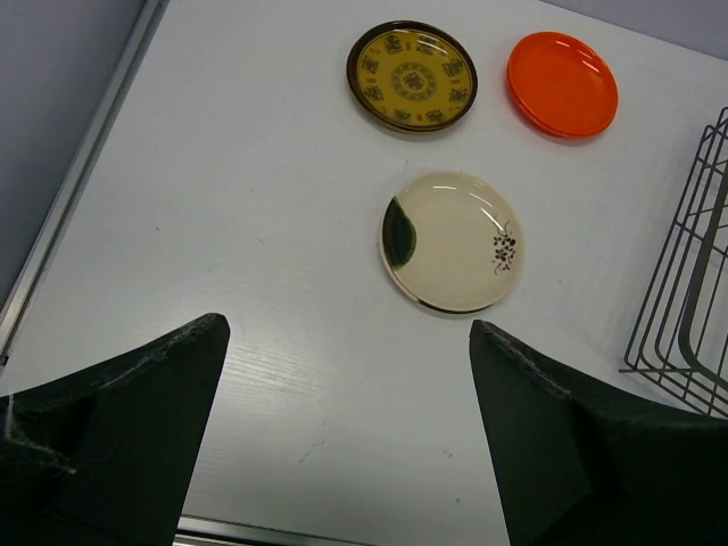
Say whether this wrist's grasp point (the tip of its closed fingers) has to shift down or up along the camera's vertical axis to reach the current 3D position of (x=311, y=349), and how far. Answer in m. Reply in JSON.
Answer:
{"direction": "down", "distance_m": 0.049}

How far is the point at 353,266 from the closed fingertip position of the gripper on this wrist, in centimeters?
29.1

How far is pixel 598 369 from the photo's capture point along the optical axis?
1.492ft

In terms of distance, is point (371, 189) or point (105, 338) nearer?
point (105, 338)

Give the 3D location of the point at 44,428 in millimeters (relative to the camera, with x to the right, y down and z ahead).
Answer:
(-48, 23, 65)

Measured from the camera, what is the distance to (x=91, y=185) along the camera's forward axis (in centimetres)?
41.7

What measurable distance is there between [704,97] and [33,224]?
0.833 meters

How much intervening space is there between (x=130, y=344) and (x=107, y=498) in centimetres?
34.0

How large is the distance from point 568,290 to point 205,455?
0.393 metres

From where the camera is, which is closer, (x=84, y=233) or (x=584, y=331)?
(x=84, y=233)

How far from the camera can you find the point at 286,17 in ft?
1.697

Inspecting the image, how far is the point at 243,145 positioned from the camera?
45.8 centimetres

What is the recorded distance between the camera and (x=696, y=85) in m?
0.610

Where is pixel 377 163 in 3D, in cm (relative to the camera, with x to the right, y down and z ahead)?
(1.3, -12.4, 48.0)

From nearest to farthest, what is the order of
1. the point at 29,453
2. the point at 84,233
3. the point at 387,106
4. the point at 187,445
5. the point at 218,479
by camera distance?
the point at 29,453, the point at 187,445, the point at 218,479, the point at 84,233, the point at 387,106

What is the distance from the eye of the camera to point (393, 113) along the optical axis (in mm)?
497

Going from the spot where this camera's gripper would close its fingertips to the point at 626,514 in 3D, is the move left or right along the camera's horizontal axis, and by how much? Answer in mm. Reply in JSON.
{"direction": "right", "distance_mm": 44}

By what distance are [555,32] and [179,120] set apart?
480 millimetres

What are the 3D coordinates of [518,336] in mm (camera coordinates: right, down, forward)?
(156, 59, 450)

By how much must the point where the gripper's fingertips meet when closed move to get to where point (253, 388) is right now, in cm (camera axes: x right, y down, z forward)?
(-9.3, 8.1, 24.0)

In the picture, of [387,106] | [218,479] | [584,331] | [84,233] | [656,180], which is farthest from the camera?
[656,180]

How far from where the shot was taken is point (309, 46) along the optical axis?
51.1cm

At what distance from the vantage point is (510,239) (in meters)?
0.468

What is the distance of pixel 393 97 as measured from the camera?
50.3 cm

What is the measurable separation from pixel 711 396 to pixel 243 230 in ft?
1.692

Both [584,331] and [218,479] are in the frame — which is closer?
[218,479]

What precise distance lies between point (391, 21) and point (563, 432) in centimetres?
58.1
